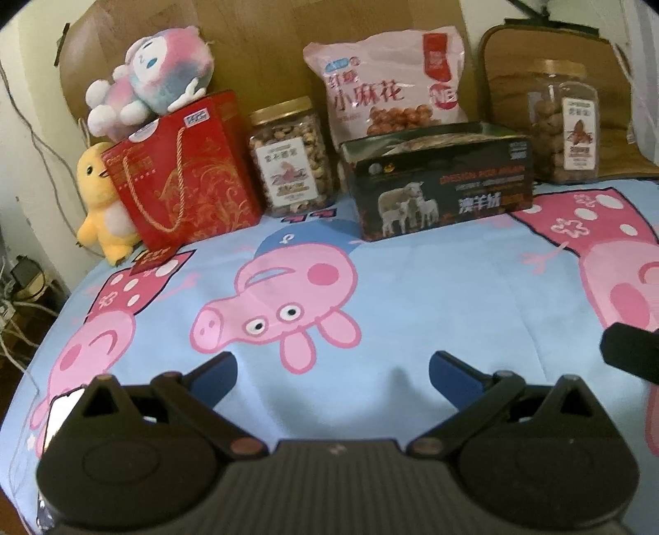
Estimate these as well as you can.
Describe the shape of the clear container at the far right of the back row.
cylindrical

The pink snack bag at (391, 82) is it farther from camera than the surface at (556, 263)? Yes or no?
Yes

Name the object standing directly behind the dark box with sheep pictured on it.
a pink snack bag

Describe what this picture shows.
A black gripper faces a blue cartoon-pig bedsheet with plush toys, a red gift box, two jars of snacks, a pink snack bag and a dark box lined up at the back.

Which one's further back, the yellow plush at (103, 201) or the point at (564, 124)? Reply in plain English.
The yellow plush is more distant.

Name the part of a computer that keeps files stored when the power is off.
the storage drive

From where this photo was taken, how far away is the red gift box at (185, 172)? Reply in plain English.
Around 355 mm.

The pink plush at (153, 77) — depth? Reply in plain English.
Close to 280 mm.

